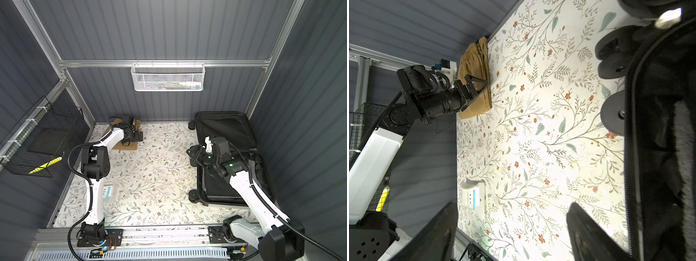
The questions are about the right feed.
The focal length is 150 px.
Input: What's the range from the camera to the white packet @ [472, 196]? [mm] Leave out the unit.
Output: 528
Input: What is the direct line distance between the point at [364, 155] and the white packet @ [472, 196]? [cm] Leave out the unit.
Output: 33.7
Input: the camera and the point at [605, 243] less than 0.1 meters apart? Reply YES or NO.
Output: YES.
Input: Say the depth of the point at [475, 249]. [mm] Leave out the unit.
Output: 541
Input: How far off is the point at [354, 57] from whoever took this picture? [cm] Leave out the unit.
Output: 53.8
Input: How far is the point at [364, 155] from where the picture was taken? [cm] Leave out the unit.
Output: 27.6
